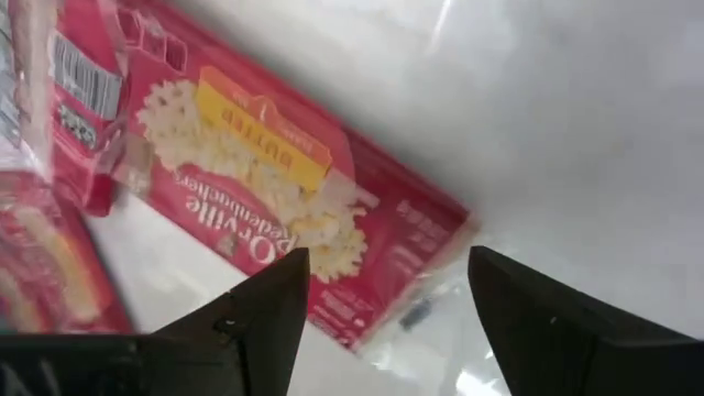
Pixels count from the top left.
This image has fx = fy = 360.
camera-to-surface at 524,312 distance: 7.7 cm
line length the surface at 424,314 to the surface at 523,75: 10.0 cm
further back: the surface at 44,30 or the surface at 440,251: the surface at 44,30
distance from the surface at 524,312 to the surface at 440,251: 4.6 cm
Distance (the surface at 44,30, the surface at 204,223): 11.0 cm
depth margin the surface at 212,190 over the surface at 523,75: 6.0 cm
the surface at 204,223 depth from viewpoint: 17.1 cm
